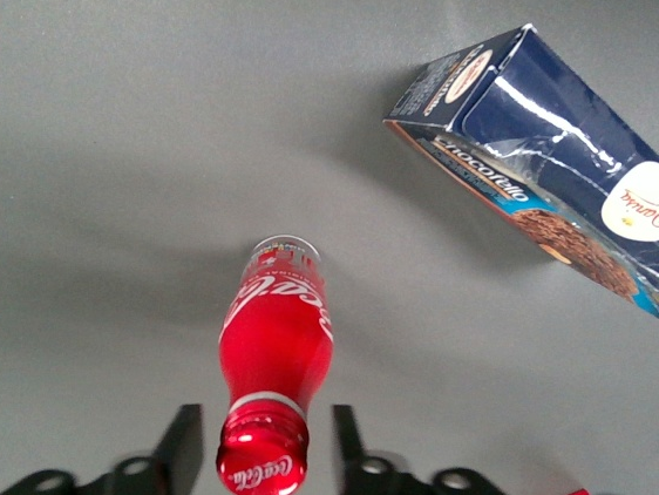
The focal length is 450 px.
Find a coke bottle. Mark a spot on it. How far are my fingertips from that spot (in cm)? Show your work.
Where the fingertips would meet: at (261, 427), depth: about 15.5 cm
Coke bottle: at (277, 339), depth: about 18.2 cm
Forward = object depth - fingertip depth = 18.2 - 15.5 = 2.7 cm
Right of the fingertips: about 0.5 cm
Down from the fingertips: about -2.6 cm
Straight-line distance = sqrt(forward^2 + right^2 + down^2) = sqrt(2.7^2 + 0.5^2 + (-2.6)^2) = 3.8 cm
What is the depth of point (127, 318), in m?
0.322
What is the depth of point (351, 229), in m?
0.301
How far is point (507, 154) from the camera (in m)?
0.169
